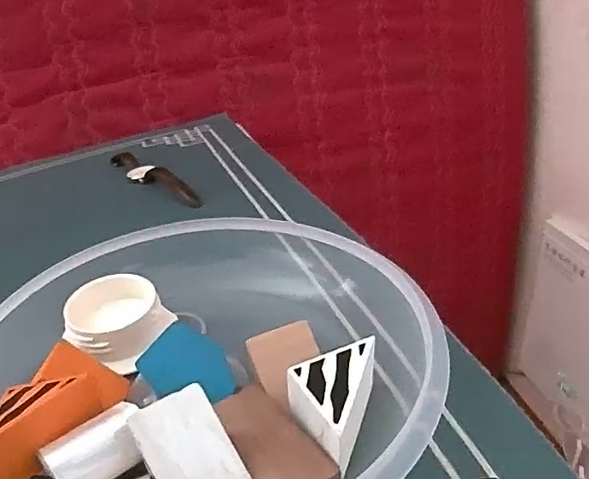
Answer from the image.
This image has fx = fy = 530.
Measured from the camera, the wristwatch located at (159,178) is 0.47 m away.
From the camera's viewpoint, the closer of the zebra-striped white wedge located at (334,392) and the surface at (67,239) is the zebra-striped white wedge located at (334,392).
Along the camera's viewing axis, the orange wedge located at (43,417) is 0.18 m out.
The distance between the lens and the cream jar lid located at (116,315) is 0.25 m.
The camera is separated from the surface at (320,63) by 0.69 m.
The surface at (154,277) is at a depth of 0.31 m.
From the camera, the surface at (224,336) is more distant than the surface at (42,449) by 0.09 m.
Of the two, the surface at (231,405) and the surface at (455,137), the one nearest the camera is the surface at (231,405).
